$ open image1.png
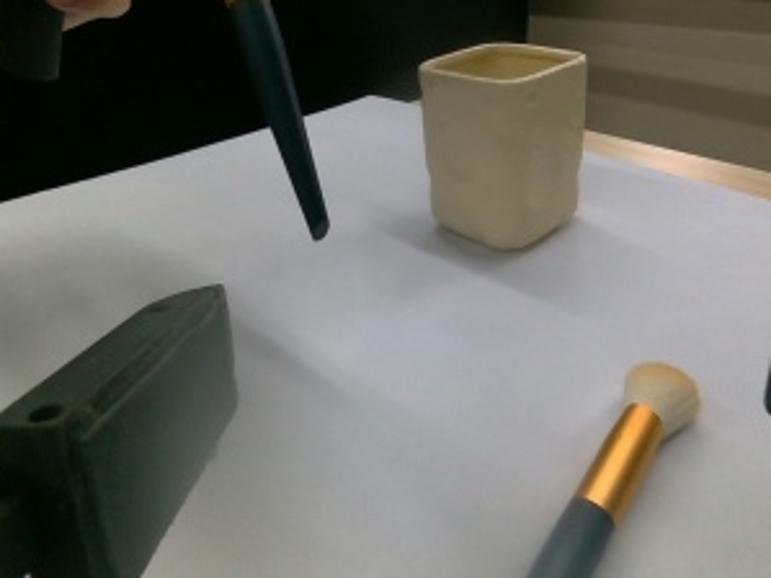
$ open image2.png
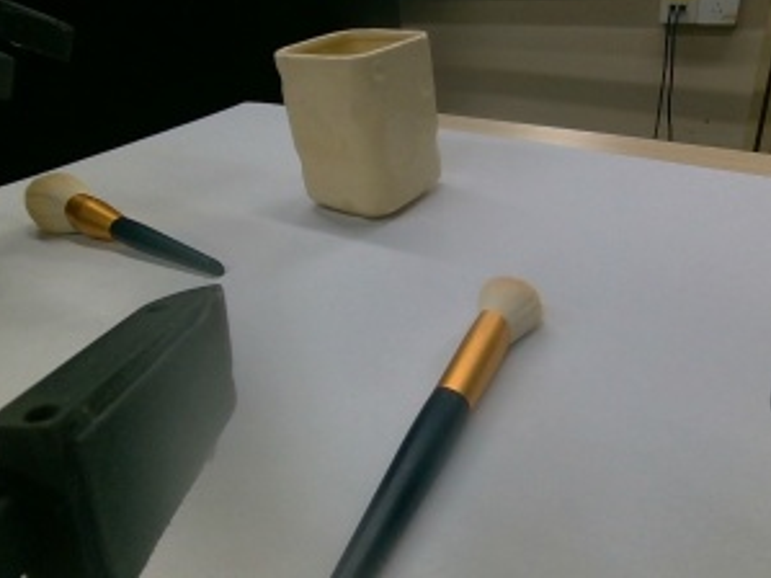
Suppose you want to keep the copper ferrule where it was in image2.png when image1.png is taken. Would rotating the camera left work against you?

yes

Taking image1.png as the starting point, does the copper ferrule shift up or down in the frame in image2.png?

up

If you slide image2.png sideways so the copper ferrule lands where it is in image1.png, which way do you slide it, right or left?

right

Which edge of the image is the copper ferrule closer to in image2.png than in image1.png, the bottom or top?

top

